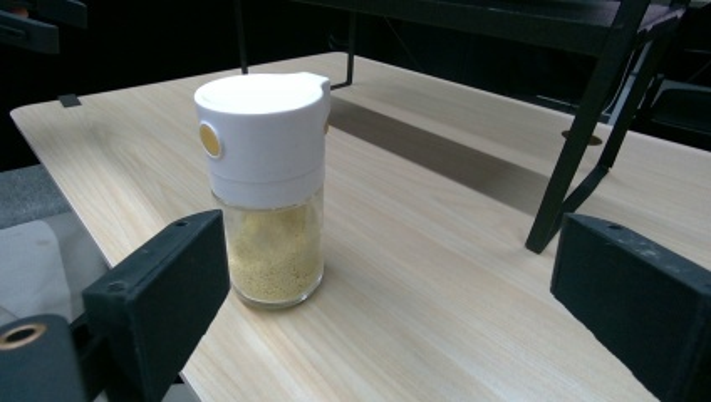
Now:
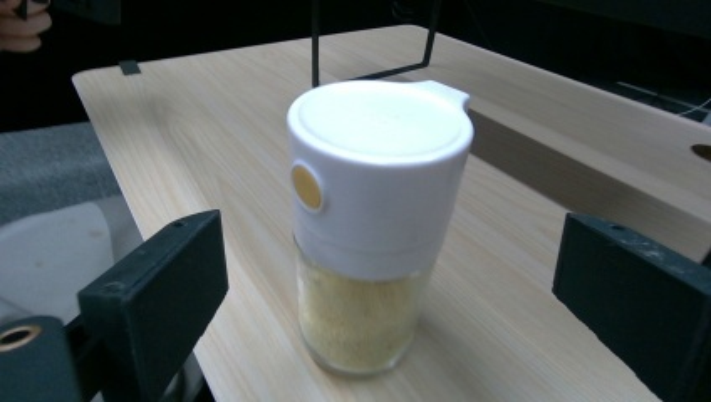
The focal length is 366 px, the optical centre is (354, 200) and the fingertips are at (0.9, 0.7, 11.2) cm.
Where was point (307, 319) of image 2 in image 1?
[231, 261]
